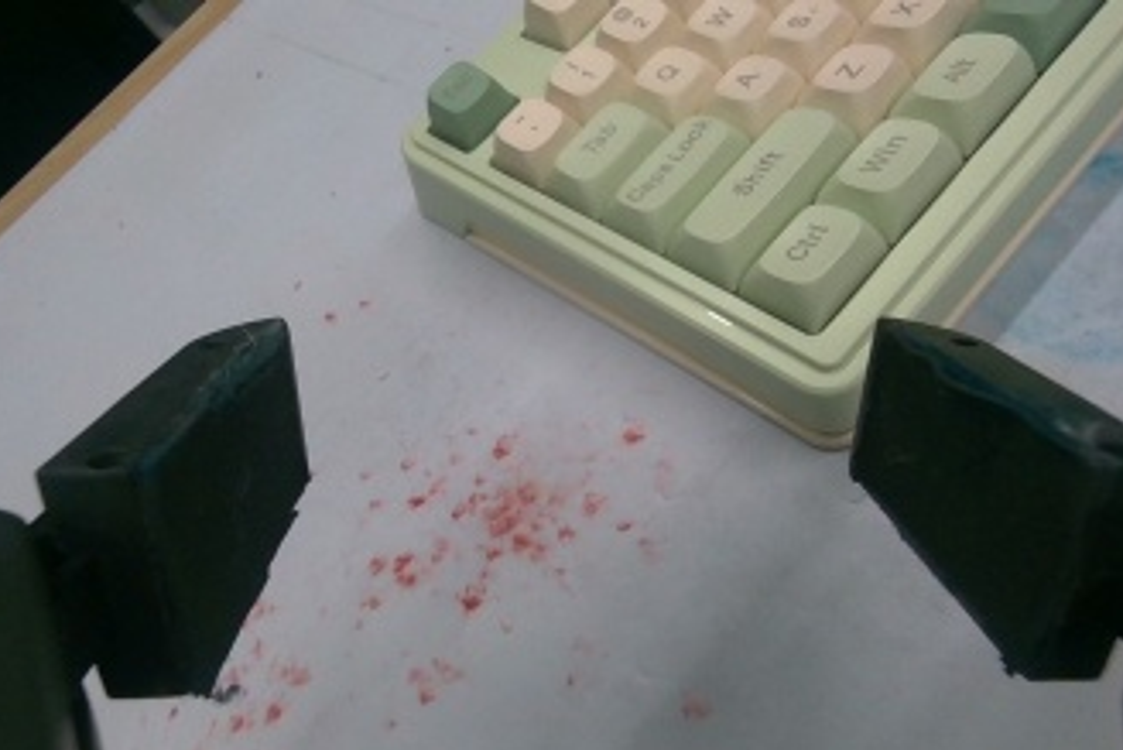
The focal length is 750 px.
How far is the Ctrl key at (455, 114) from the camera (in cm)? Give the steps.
Real span ≈ 2.0 cm
Endpoints: (437, 136), (489, 76)
Apparent span = √((489 - 437)² + (136 - 76)²) = 79 px
Depth = focal length × real span / apparent span = 750 × 2.0 / 79 = 19.0 cm
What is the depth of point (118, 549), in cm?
6.9
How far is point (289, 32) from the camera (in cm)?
33.5
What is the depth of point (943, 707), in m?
0.12
